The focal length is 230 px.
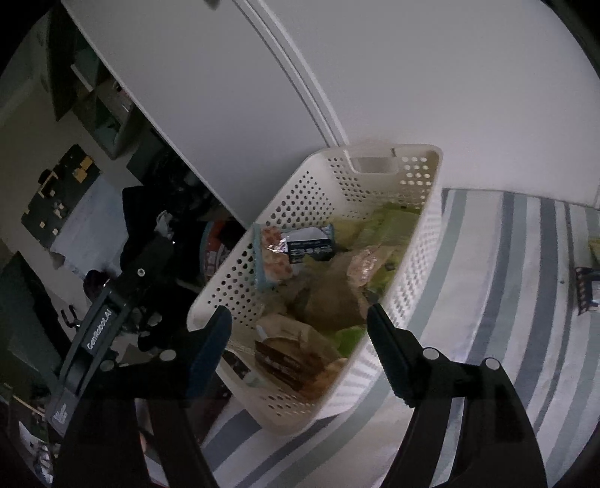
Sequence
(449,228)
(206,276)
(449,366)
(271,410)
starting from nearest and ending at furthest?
(449,366)
(271,410)
(449,228)
(206,276)

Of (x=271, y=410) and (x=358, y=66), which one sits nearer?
(x=271, y=410)

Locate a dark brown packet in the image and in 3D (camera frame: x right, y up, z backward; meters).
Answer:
[285, 360], at (-0.011, -0.096, -0.180)

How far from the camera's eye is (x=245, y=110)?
0.332 metres

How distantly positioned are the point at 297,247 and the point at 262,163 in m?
0.253

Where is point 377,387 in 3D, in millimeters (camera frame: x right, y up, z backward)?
(76, -135, -186)

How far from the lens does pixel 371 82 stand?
211 mm

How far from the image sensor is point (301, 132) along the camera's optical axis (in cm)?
33.0

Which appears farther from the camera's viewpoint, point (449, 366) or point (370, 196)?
point (370, 196)

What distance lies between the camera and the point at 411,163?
0.226m

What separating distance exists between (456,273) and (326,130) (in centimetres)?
25.7

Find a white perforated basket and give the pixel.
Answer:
(409, 270)

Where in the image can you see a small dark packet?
(585,293)

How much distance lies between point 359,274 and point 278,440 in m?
0.188

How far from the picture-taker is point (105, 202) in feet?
4.690

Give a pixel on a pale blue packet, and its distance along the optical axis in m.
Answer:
(272, 259), 0.257 m

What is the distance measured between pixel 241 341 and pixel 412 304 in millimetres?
200

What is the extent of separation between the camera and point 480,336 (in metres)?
0.160

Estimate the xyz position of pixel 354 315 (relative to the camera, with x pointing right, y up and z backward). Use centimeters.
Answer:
(4.1, -4.9, -16.2)

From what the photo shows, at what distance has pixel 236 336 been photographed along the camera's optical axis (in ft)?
0.874

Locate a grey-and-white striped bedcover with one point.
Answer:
[518, 300]

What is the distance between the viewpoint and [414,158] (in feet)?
0.711
